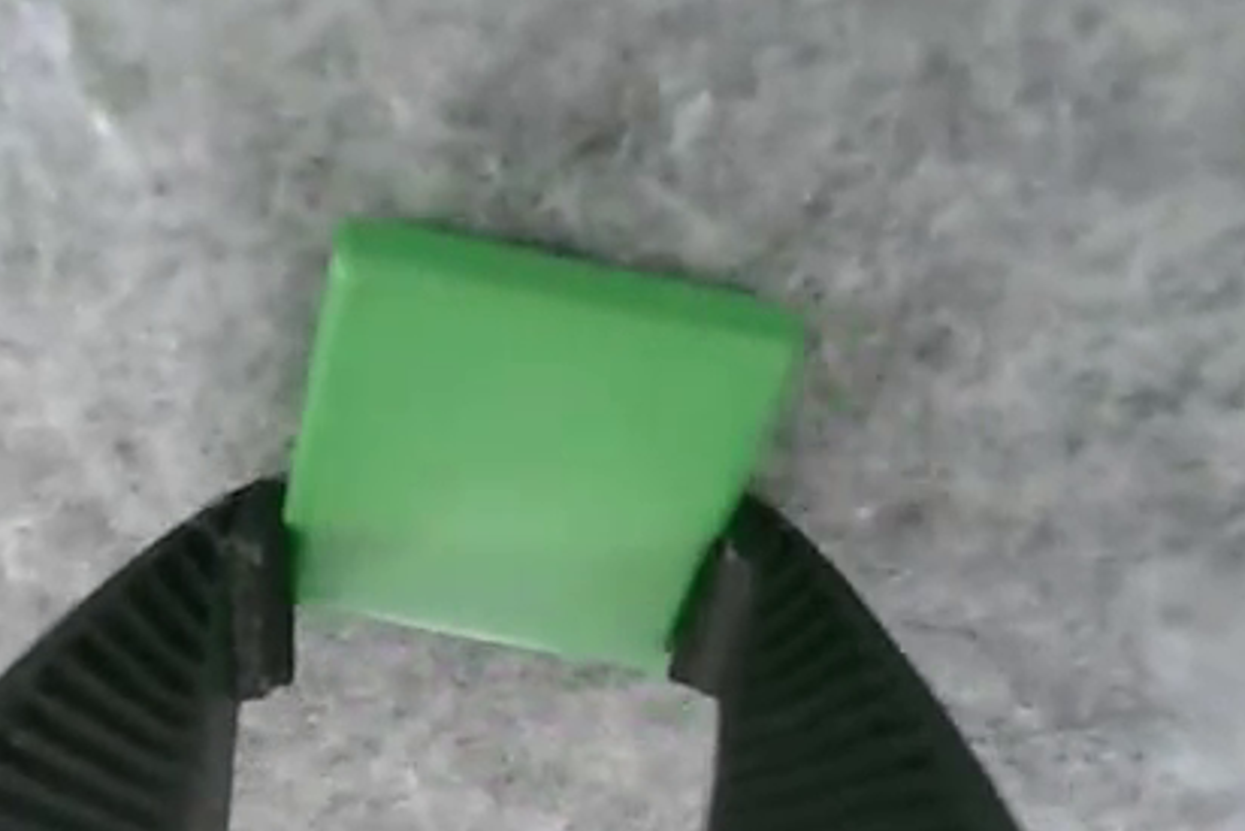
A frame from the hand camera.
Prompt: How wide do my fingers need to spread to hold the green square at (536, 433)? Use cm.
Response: 3.5 cm, roughly.

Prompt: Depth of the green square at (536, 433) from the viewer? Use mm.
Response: Around 111 mm.

